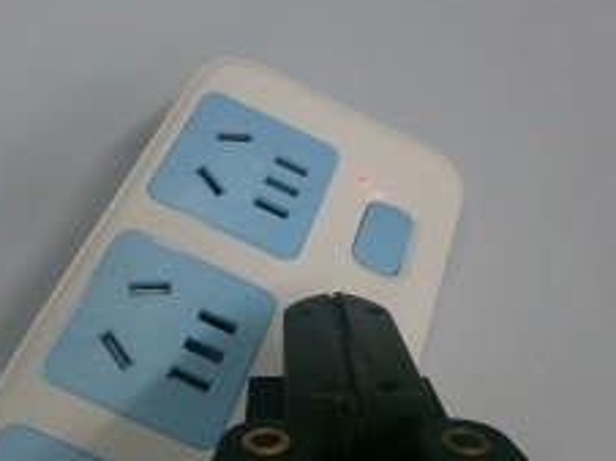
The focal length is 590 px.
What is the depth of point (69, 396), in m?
0.101
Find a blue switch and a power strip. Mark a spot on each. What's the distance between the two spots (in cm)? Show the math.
Blue switch: at (388, 225), depth ≈ 13.3 cm
Power strip: at (284, 205), depth ≈ 12.8 cm
Gap in the image plane ≈ 2.4 cm
Depth gap = 13.3 - 12.8 = 0.5 cm
Distance = √(gap in the image plane² + depth gap²) = √(2.4² + 0.5²) = 2.5 cm
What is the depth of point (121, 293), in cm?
11.1
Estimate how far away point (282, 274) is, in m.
0.121
